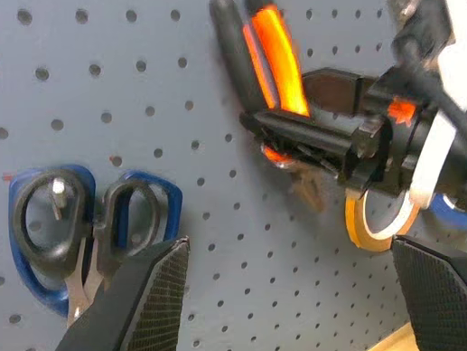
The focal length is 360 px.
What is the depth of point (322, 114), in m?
0.268
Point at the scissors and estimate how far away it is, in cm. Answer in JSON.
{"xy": [97, 241], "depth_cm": 17.9}
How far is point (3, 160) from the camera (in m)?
0.171
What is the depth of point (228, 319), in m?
0.274
